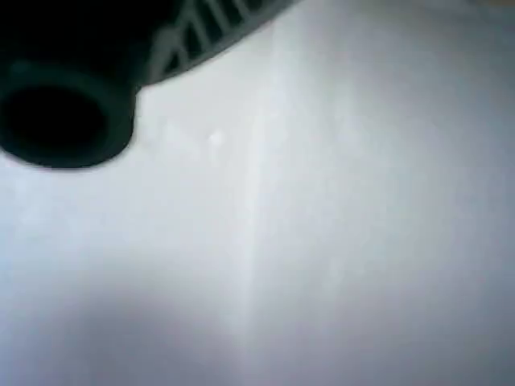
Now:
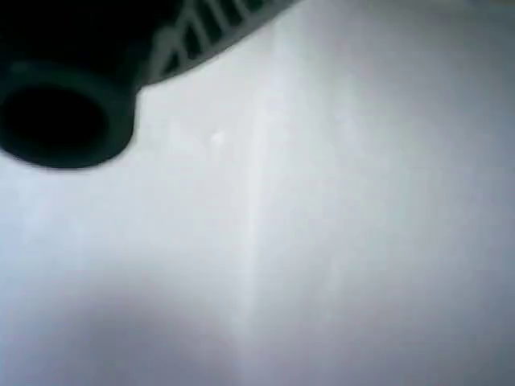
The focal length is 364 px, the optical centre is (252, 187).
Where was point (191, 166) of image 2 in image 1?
[189, 166]
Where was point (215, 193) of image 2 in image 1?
[213, 194]
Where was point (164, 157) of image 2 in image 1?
[162, 157]
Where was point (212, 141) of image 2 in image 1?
[210, 141]
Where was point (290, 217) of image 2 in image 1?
[288, 218]
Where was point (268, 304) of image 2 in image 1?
[266, 305]
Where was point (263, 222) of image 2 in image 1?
[261, 223]
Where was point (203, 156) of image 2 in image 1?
[202, 156]
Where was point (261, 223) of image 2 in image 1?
[260, 224]
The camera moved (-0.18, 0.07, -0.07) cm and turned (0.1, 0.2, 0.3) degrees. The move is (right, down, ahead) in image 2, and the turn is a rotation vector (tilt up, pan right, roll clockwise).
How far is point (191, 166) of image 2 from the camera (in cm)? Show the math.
In image 1: (189, 166)
Lens distortion: small
Corrected for the turn = (189, 166) rotated by (-0.1, -0.2, -0.3) degrees = (188, 167)
Shift in x = 188 - 191 = -3 px, too small to triangulate
Estimated depth ≈ 19.2 cm
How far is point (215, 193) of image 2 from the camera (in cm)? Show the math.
In image 1: (213, 194)
Lens distortion: small
Corrected for the turn = (213, 194) rotated by (-0.1, -0.2, -0.3) degrees = (212, 195)
Shift in x = 212 - 215 = -3 px, too small to triangulate
Estimated depth ≈ 19.8 cm
